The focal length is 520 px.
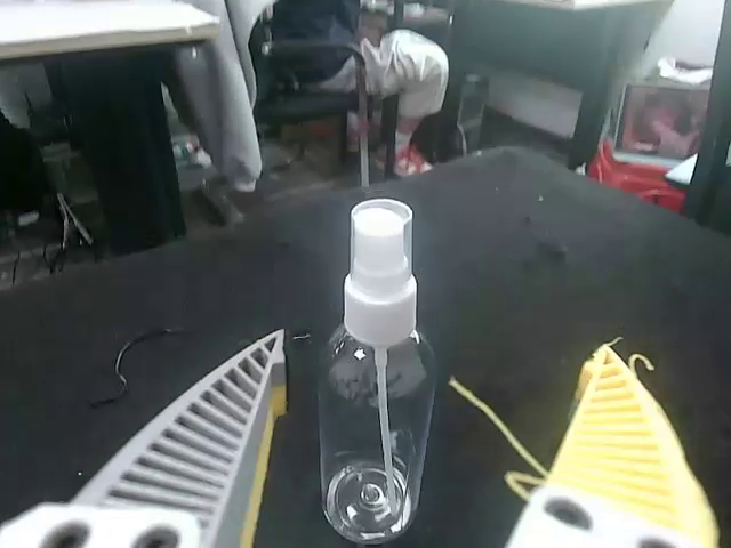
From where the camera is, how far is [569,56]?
1.951m

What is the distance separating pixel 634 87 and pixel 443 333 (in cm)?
139.8

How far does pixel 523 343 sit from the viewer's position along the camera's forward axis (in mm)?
322

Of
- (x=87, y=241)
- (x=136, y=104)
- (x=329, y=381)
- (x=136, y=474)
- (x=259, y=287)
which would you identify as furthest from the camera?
(x=87, y=241)

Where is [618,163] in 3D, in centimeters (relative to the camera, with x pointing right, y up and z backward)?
(73.9, 28.7, -144.6)

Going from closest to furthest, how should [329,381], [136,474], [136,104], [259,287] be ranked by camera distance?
1. [136,474]
2. [329,381]
3. [259,287]
4. [136,104]

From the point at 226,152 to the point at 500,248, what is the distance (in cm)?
156.8

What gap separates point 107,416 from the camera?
0.267 metres

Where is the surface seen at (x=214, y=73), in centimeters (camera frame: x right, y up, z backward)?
(-44.1, 62.0, -166.9)

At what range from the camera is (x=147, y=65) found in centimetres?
130.7

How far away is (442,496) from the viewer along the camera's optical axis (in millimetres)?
233

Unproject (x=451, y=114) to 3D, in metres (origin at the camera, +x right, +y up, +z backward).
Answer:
(0.399, 0.608, -2.076)

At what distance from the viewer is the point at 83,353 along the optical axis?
0.306 m

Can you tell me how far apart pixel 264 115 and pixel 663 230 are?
179.0cm

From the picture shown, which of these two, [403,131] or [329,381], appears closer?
[329,381]

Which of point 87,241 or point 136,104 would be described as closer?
point 136,104

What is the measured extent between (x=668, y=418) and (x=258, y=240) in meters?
0.295

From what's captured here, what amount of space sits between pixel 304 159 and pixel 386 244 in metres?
2.406

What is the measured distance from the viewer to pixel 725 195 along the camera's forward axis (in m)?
0.672

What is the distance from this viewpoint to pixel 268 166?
242.2 cm

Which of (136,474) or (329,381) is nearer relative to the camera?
(136,474)

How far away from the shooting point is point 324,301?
13.78 inches

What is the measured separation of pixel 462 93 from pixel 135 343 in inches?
76.99
